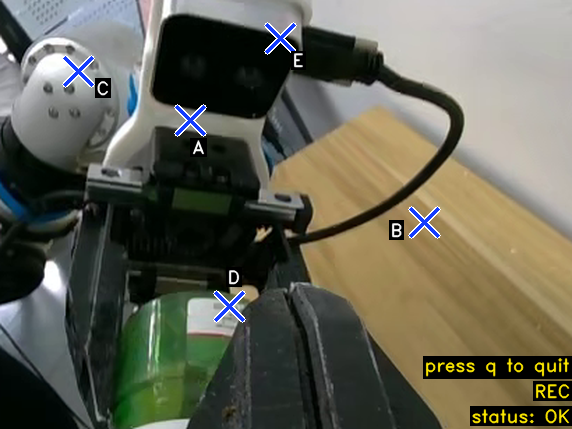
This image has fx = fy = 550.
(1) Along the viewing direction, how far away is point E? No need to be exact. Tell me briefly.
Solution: Measured from the camera, point E is 16 centimeters away.
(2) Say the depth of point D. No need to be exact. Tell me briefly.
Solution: Measured from the camera, point D is 14 centimeters away.
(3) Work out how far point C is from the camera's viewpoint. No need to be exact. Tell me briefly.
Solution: The distance between the lens and point C is 27 centimeters.
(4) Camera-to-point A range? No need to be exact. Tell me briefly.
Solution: Point A lies at roughly 19 centimeters from the camera.
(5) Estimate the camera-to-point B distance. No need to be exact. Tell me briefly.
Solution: The distance from the camera to point B is 55 centimeters.
